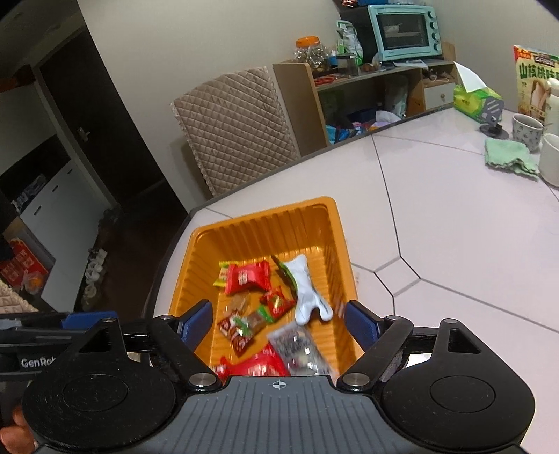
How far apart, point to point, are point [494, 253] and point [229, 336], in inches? Looks like 14.9 inches.
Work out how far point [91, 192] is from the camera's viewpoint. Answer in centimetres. Point [91, 192] sits about 232.8 centimetres away.
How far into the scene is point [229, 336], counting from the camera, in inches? Looks like 12.1 inches.
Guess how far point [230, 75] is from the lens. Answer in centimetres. 91.0 centimetres.
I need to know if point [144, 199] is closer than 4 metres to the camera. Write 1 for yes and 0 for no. 1
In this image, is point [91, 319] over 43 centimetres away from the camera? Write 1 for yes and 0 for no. 0
